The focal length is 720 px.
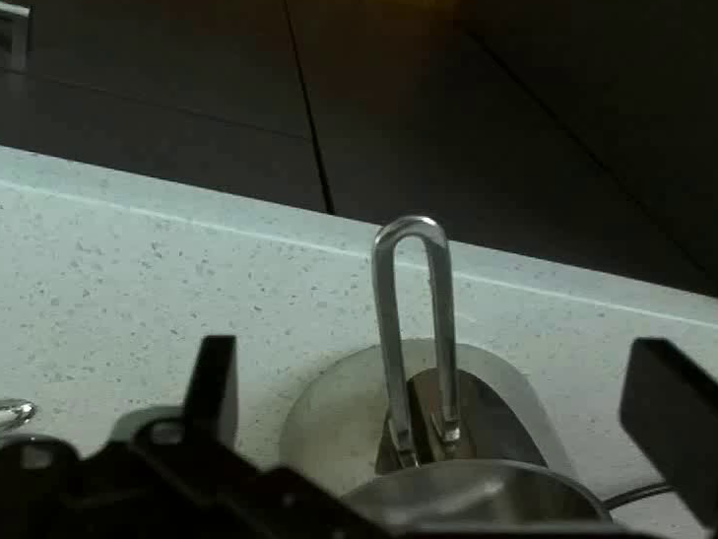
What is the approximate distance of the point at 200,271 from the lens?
36.9 cm

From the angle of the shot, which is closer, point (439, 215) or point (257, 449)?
point (257, 449)

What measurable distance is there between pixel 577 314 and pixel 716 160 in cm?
21.5

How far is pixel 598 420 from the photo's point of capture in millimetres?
470

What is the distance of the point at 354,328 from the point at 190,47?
0.358 meters

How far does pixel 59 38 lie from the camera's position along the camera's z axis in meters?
0.560

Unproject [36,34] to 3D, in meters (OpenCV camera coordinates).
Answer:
(-0.255, -0.186, 0.554)

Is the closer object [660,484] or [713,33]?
[660,484]

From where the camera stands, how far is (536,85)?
835 mm

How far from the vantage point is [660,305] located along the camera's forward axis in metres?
0.438

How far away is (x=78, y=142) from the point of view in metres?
0.432

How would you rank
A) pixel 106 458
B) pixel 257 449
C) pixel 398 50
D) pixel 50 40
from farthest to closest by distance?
pixel 398 50, pixel 50 40, pixel 257 449, pixel 106 458

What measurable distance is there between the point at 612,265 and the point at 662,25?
264mm

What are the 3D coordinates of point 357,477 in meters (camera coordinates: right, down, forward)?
(-0.001, 0.096, 0.333)

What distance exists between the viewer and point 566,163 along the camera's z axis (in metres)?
0.664

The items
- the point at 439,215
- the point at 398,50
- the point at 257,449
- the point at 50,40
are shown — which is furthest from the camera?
the point at 398,50

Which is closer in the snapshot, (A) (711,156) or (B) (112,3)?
(A) (711,156)

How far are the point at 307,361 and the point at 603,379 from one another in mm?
182

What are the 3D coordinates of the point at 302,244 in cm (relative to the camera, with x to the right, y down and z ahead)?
(-2.9, -1.3, 37.0)

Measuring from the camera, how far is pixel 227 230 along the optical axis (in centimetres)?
35.8

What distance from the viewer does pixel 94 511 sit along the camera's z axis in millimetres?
106

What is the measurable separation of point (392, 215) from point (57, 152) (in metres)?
0.210

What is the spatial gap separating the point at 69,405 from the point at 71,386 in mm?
15
